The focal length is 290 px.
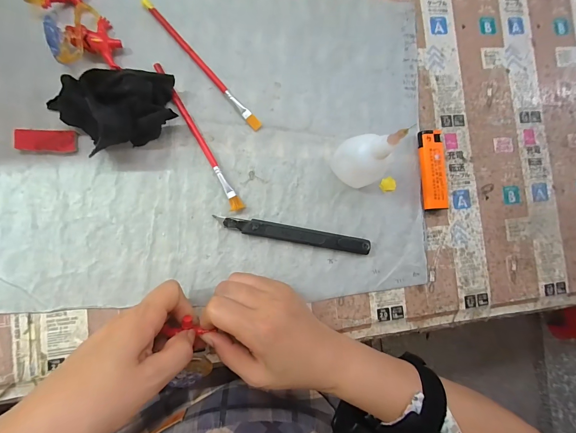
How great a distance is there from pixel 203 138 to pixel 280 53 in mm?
116

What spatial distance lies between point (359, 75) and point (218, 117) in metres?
0.150

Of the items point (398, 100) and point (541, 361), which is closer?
point (398, 100)

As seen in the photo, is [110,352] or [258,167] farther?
[258,167]

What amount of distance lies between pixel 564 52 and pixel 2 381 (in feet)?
2.105

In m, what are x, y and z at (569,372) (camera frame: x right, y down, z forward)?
(1.065, 0.588, 1.080)

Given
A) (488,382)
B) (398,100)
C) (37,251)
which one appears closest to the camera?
(37,251)

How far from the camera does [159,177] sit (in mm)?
258

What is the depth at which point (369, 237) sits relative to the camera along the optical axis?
284 mm

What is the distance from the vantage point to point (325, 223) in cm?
27.9

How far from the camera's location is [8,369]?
0.227 metres

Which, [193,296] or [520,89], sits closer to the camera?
[193,296]

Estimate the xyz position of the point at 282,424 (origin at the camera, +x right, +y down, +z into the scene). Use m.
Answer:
(-0.006, 0.212, 0.292)

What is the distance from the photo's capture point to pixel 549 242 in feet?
1.028

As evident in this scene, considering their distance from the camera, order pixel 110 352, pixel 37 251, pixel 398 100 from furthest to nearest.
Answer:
pixel 398 100 > pixel 37 251 > pixel 110 352

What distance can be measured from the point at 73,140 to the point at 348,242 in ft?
0.845

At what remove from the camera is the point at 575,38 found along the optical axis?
33.3 centimetres

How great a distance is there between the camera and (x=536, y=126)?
32.1cm

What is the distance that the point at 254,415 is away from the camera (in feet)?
0.967

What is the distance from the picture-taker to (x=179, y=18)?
268 millimetres

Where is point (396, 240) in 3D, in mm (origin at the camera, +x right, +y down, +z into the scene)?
(110, 24, 289)

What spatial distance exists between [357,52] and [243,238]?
0.224m

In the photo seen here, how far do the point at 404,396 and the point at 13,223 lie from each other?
34.6 cm
